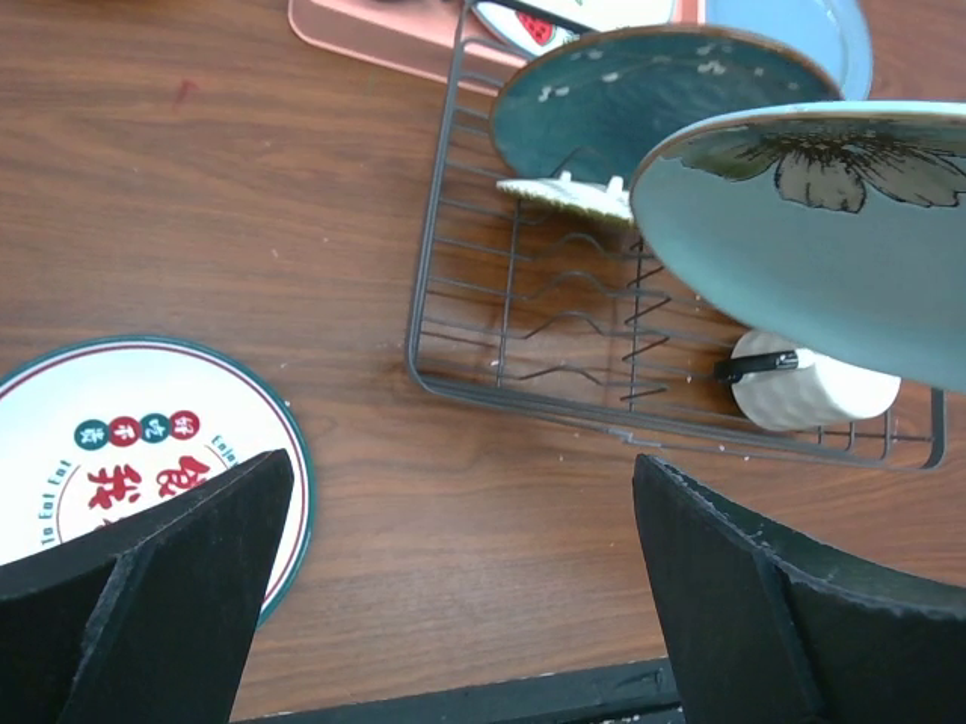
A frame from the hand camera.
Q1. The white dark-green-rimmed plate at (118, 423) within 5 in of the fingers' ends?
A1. no

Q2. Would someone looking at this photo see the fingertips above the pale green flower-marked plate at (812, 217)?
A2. no

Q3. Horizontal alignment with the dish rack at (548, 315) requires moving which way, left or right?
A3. right

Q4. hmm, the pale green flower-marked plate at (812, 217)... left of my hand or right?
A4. right

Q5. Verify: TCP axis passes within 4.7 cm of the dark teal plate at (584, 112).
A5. no

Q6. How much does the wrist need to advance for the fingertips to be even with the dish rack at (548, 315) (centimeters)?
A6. 25.3 cm

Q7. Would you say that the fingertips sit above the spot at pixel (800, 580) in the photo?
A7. yes

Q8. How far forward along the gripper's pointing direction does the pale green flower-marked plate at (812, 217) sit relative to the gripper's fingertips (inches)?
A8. 3.7 in

